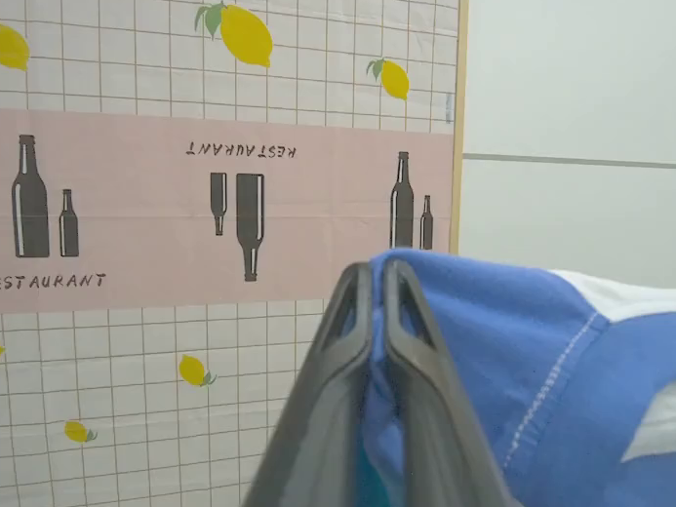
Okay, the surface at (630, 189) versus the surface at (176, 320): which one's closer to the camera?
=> Comparing the surface at (630, 189) and the surface at (176, 320), the smaller distance from the camera belongs to the surface at (176, 320).
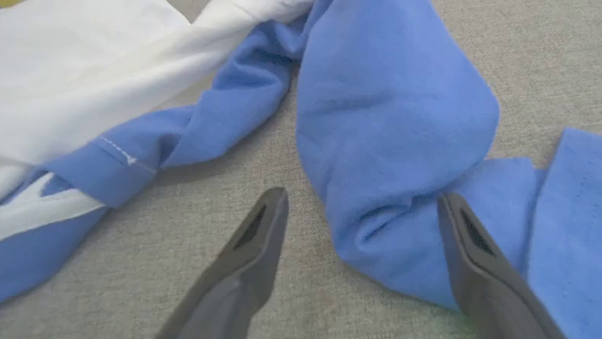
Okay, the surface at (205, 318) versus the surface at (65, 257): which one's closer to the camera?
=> Comparing the surface at (205, 318) and the surface at (65, 257), the smaller distance from the camera belongs to the surface at (205, 318).
